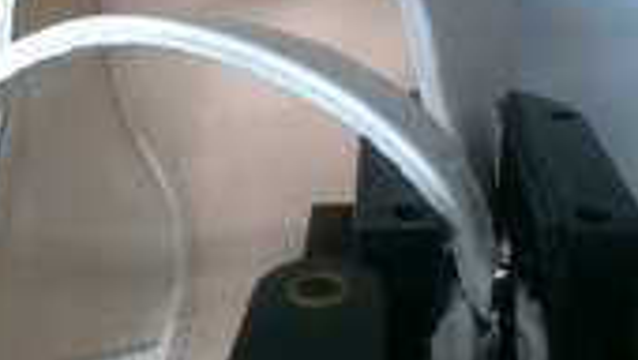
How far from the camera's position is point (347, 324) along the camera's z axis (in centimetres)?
7.0

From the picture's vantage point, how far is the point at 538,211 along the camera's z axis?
0.271 feet

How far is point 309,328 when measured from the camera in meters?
0.07

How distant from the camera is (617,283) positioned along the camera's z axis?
0.249 feet

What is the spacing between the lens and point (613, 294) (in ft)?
0.25
